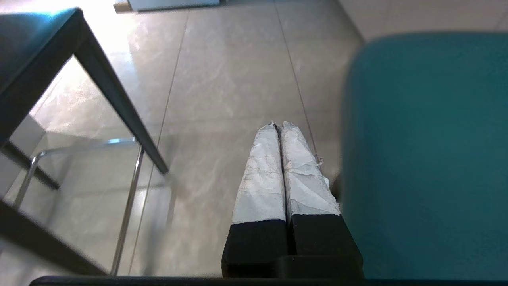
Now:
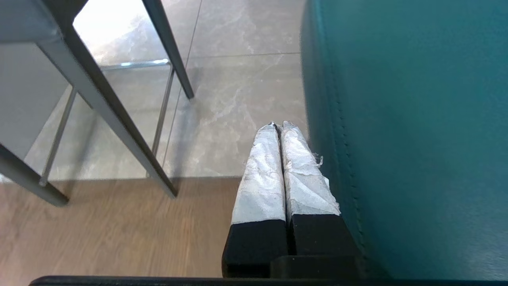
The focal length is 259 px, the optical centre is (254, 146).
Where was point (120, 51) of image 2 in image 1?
[89, 117]
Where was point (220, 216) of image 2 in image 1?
out of view
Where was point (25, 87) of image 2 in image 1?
out of view
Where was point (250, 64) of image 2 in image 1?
[230, 130]
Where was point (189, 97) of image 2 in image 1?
[163, 173]
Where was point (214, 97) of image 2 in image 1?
[191, 171]
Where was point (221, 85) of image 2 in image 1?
[199, 156]
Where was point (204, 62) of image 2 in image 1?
[180, 128]
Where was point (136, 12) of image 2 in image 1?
hidden
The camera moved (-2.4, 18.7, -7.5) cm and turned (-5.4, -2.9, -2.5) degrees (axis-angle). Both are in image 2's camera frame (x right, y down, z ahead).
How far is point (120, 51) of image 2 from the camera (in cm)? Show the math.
In image 1: (89, 117)
Lens distortion: small
Without the rotation = (89, 117) rotated by (5.4, 2.9, 2.5) degrees = (106, 86)
Disparity in y = 86 - 51 = 35 px
Pixels from centre = 86 - 146 = -60 px
Depth = (focal length * move down - pixels from centre * move ahead) / disparity = (259 * 18.7 - (-60) * (-7.5)) / 35 = (4843.3 - 450) / 35 = 4393.3 / 35 = 125.5 cm
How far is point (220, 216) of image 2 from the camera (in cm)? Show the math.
In image 1: out of view, so can't triangulate
Estimated depth ≈ 75.4 cm
